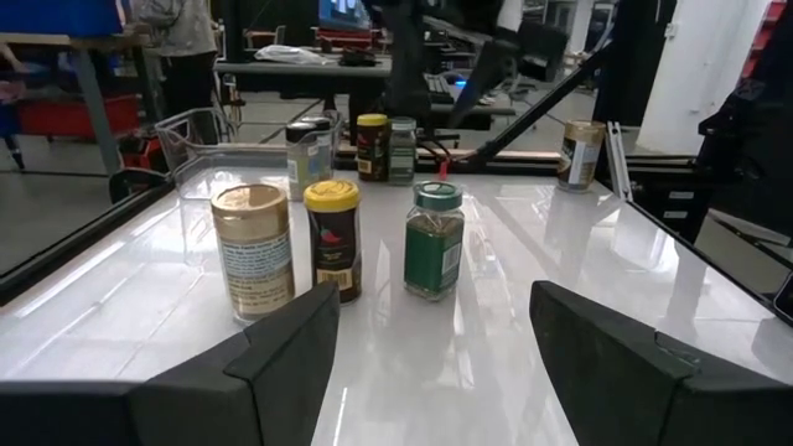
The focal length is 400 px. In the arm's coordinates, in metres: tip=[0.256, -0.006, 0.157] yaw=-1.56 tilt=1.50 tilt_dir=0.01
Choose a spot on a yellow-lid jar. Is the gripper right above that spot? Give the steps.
Yellow-lid jar: pixel (332, 240)
Where the gripper would land: below the image
Offset right in the image ≈ -0.067 m
Offset up in the image ≈ 0.222 m
Image right, in the arm's axes = (cos(yaw), sin(yaw)) = (cos(-1.56), sin(-1.56)) = (0.011, -1.000)
Image up, in the arm's axes = (-sin(yaw), cos(yaw)) = (1.000, 0.011)
Move = offset right × image right + offset up × image up = -0.067 × (0.011, -1.000) + 0.222 × (1.000, 0.011) = (0.221, 0.069) m
Goal = tip + move = (0.256, -0.006) + (0.221, 0.069) = (0.477, 0.063) m
Distance to move = √(0.221² + 0.069²) = 0.232 m
Lined up (within 0.02 m)? 0.232 ≥ 0.02, so no
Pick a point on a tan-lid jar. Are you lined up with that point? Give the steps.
Tan-lid jar: pixel (253, 252)
Where the gripper would land: below the image
Offset right in the image ≈ -0.123 m
Offset up in the image ≈ 0.186 m
Image right, in the arm's axes = (cos(yaw), sin(yaw)) = (cos(-1.56), sin(-1.56)) = (0.011, -1.000)
Image up, in the arm's axes = (-sin(yaw), cos(yaw)) = (1.000, 0.011)
Move = offset right × image right + offset up × image up = -0.123 × (0.011, -1.000) + 0.186 × (1.000, 0.011) = (0.185, 0.125) m
Goal = tip + move = (0.256, -0.006) + (0.185, 0.125) = (0.441, 0.119) m
Distance to move = √(0.185² + 0.125²) = 0.223 m
Lined up (within 0.02 m)? 0.223 ≥ 0.02, so no
